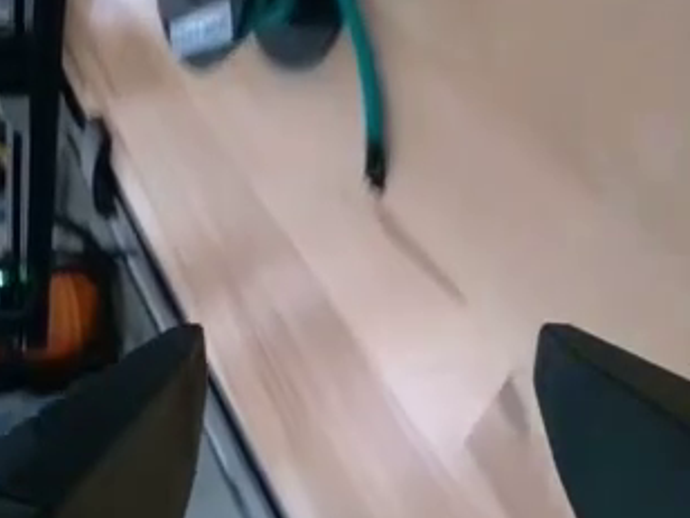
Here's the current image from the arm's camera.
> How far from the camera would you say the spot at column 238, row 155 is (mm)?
About 267 millimetres from the camera.
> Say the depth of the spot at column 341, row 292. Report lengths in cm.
The camera is 22.3 centimetres from the spot at column 341, row 292.
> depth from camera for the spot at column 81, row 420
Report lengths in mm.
Around 69 millimetres.
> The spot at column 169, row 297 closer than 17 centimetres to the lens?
no
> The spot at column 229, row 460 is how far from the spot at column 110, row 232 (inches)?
It's about 6.8 inches.
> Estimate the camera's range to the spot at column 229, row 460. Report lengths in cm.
Maybe 31.3 centimetres.
